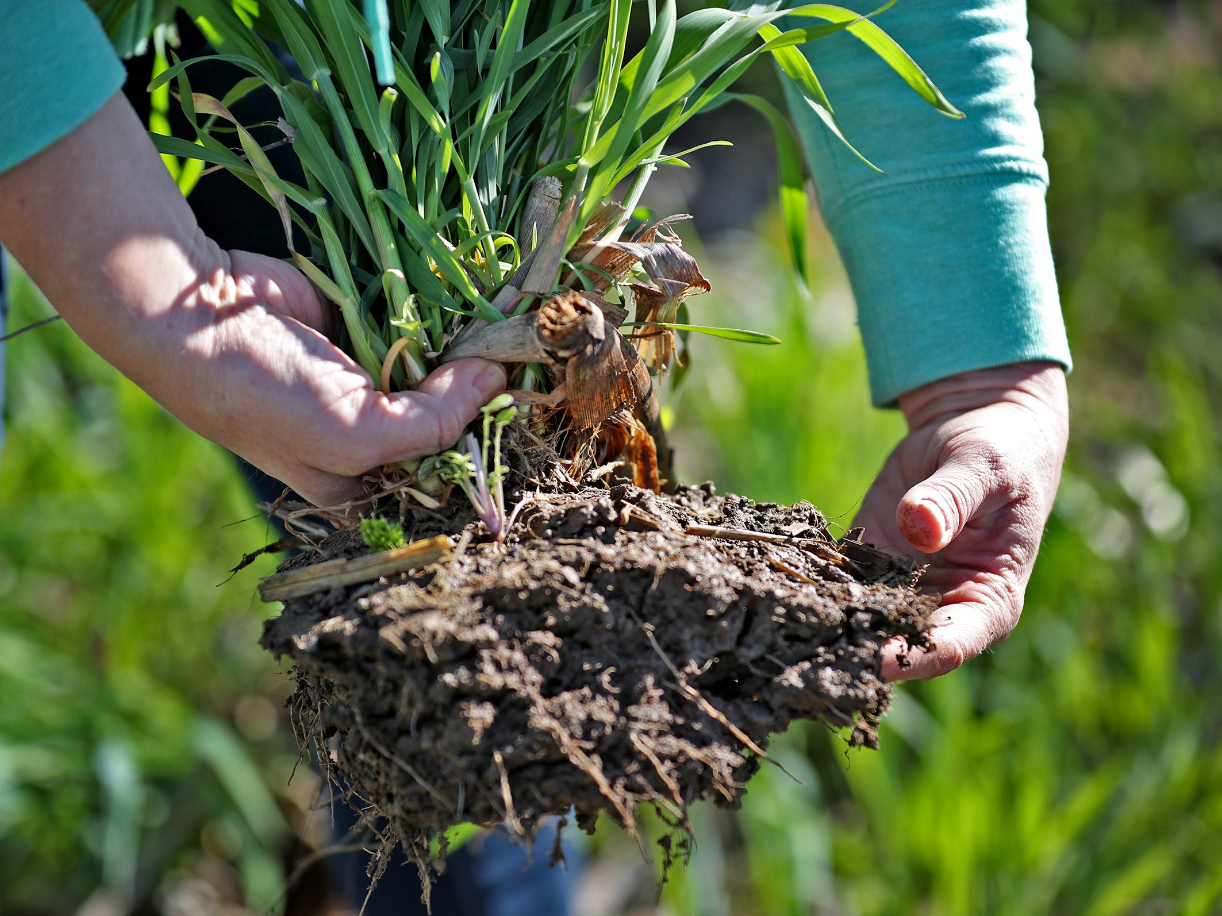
the depth at the ribbed cuff located at 950,278? Round it.
around 47 centimeters
Is the breadth of the ribbed cuff located at 950,278 smaller than 10 centimeters? (Y/N)
Y
